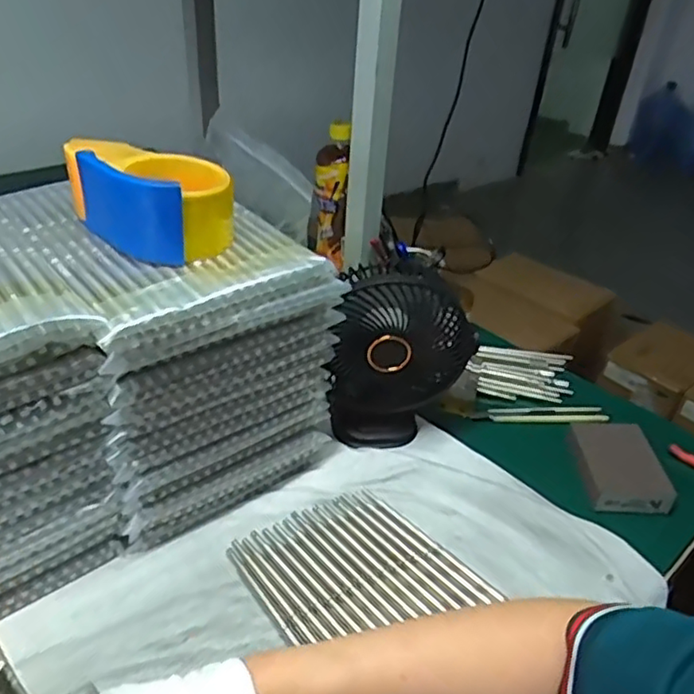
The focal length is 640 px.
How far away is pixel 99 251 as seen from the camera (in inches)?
18.65

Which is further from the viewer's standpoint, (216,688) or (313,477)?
(313,477)

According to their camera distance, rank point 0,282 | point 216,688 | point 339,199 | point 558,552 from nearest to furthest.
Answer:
point 216,688, point 0,282, point 558,552, point 339,199

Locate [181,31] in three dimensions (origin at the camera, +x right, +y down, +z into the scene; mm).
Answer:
(-231, -439, 885)

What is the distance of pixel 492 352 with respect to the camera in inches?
29.05

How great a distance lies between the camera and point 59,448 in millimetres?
437

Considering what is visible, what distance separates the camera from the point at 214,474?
52.5 cm

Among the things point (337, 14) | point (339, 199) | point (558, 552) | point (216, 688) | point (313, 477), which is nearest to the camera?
point (216, 688)

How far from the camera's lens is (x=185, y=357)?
452 mm

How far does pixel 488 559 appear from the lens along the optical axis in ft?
1.705

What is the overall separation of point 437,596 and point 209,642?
0.171 meters

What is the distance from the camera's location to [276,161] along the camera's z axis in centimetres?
67.1

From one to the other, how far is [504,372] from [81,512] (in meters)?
0.465

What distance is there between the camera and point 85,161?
46.7 cm

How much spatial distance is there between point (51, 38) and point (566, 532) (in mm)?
985

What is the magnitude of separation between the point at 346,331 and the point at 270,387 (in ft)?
0.427

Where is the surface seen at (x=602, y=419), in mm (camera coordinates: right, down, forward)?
(261, 74, 650)

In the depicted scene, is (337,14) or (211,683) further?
(337,14)

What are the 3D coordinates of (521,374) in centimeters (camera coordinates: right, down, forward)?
(19.9, 3.1, 72.5)

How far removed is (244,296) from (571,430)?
1.231ft

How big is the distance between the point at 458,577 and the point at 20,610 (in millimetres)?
331

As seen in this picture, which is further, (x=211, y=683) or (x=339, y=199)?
(x=339, y=199)

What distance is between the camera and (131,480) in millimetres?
472
